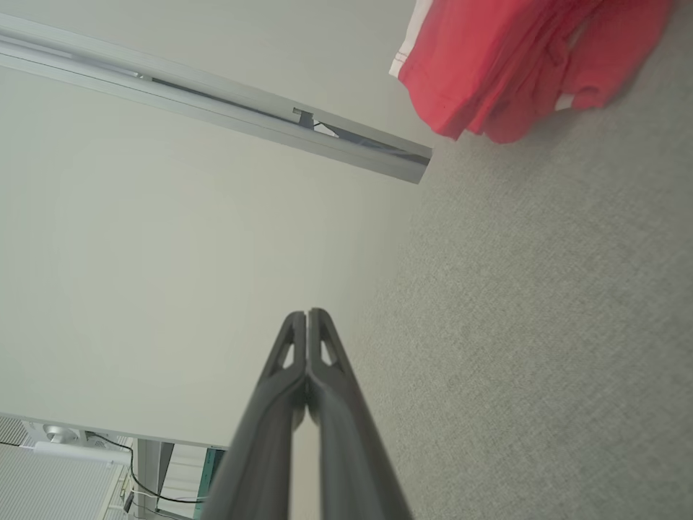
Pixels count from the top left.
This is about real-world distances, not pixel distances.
### How far is the point at column 539, row 136 to the point at column 74, row 443?
60.4 in

### what depth is the point at column 119, row 170 at
Its depth is about 24.4 in.

### Are the camera and the point at column 74, row 443 separated by more than 20 in? True or false?
true

### Identify the one closer to the camera: the point at column 539, row 136 or the point at column 182, row 165.
The point at column 539, row 136 is closer.

### Range to the point at column 652, row 144?
Somewhere near 6.0 in.

### Of the point at column 374, row 357 and the point at column 252, row 194, which is a longer way from the camera?
The point at column 252, row 194 is the more distant one.

